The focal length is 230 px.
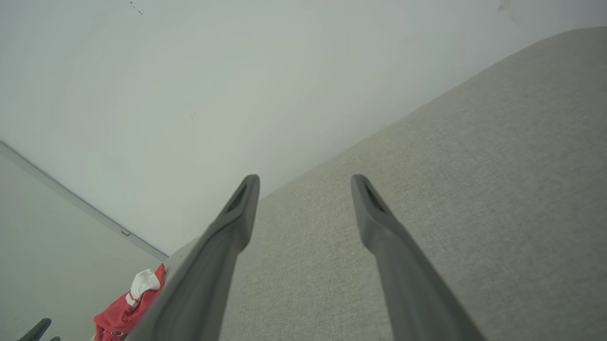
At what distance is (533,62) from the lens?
1.008 ft

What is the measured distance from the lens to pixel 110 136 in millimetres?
722

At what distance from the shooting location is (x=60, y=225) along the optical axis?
2.629 ft

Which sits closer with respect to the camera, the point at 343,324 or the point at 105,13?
the point at 343,324

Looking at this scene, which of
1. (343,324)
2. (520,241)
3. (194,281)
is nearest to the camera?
(194,281)

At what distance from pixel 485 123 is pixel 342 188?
199 millimetres

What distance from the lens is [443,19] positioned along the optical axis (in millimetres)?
487

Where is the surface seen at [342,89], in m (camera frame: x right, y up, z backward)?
(0.103, 0.199, -0.584)

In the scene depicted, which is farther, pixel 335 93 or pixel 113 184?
pixel 113 184

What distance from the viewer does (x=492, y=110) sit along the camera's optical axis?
0.281 meters

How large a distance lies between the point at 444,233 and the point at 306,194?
0.242m

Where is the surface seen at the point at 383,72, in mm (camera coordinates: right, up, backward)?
(198, 230, -556)

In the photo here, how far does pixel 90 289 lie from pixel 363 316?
41.74 inches

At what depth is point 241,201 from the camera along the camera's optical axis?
9.1cm

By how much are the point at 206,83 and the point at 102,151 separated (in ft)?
1.553

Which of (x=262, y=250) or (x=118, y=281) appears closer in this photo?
(x=262, y=250)

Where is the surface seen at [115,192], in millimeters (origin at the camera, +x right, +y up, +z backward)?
(-701, -93, -850)

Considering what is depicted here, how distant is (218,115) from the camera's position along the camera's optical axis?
651mm

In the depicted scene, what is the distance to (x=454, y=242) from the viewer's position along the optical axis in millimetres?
196

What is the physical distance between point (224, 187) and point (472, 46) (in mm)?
787

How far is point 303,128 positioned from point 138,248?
35.43 inches

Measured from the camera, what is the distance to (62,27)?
0.558 metres

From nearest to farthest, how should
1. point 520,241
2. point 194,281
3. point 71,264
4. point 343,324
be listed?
1. point 194,281
2. point 520,241
3. point 343,324
4. point 71,264
